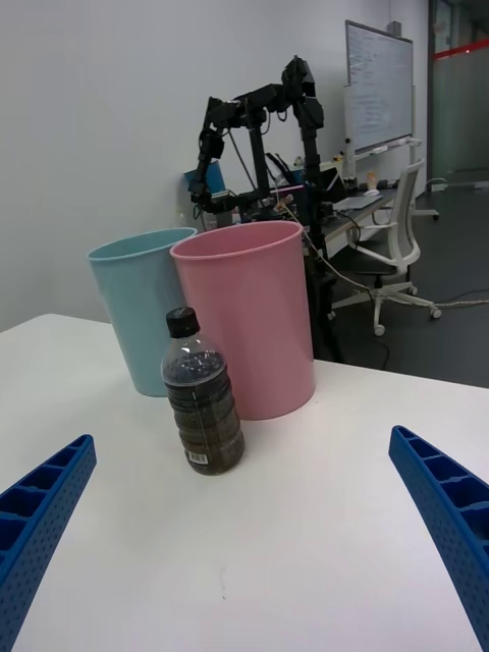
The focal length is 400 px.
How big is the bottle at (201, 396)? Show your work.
Actual size ≈ 18.4 cm
Edge pixels: (177, 308), (222, 471)
Size in pixels = sqrt((222 - 177)^2 + (471 - 308)^2) = 169 px
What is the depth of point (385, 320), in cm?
254.1
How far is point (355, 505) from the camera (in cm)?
37.4
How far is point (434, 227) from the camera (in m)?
4.335
